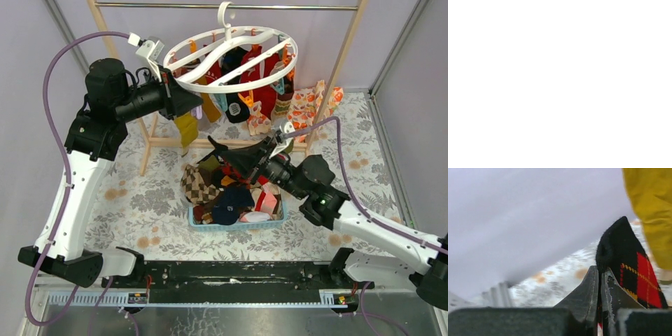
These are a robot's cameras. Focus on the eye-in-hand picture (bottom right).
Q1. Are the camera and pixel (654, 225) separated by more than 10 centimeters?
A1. yes

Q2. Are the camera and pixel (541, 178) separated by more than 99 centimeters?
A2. no

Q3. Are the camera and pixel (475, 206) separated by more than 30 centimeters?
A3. yes

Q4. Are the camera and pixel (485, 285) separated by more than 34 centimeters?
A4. yes

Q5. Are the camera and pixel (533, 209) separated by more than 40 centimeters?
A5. yes

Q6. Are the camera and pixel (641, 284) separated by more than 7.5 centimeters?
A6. yes

